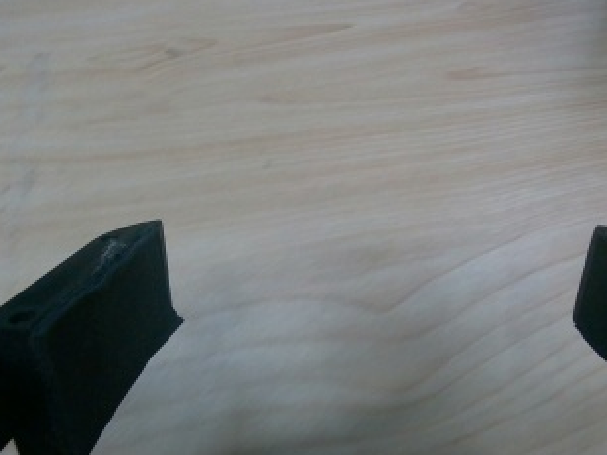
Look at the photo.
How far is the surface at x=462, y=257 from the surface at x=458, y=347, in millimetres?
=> 33 millimetres
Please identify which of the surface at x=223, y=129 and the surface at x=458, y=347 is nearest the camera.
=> the surface at x=458, y=347
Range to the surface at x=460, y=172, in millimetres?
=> 168 millimetres
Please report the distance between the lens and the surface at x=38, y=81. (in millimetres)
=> 208 millimetres
